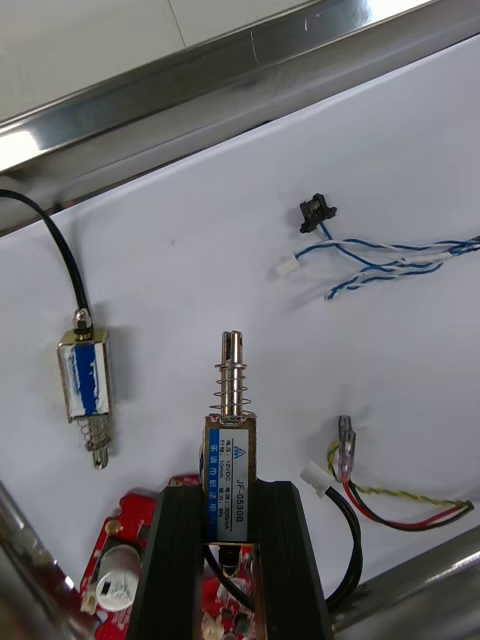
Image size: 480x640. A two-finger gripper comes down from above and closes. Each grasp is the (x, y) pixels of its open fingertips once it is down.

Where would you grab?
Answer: [[39, 393], [145, 385]]

